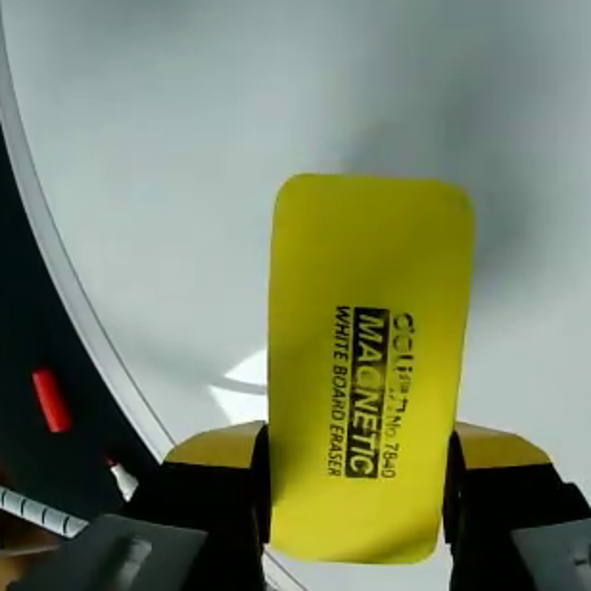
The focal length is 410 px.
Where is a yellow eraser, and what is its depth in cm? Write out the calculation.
Location: (371, 252)
Opposite edges: (269, 365), (459, 374)
Size in the image = sqrt((459 - 269)^2 + (374 - 365)^2) = 190 px
True size ≈ 4.3 cm
Depth = focal length * true size / size in the image = 410 * 4.3 / 190 = 9.3 cm
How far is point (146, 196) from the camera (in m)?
0.176
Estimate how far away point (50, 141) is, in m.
0.173
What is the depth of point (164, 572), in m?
0.041
